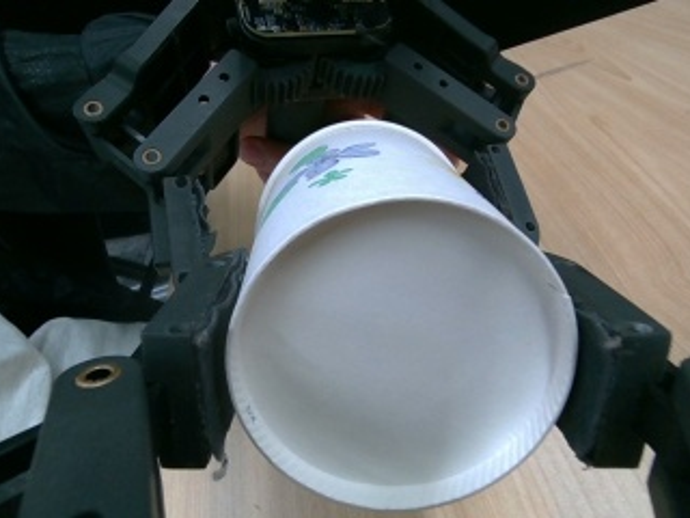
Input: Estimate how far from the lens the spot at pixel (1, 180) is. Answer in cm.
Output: Approx. 27.8 centimetres.
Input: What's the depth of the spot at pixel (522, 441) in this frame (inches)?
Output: Approx. 3.0 inches.
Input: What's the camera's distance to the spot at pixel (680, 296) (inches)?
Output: Approx. 9.4 inches.
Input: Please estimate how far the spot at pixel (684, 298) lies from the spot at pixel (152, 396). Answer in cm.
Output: Approx. 26.2 centimetres.
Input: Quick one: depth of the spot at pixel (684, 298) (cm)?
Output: Approx. 23.6 centimetres.
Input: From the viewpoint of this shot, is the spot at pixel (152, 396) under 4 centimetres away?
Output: No.
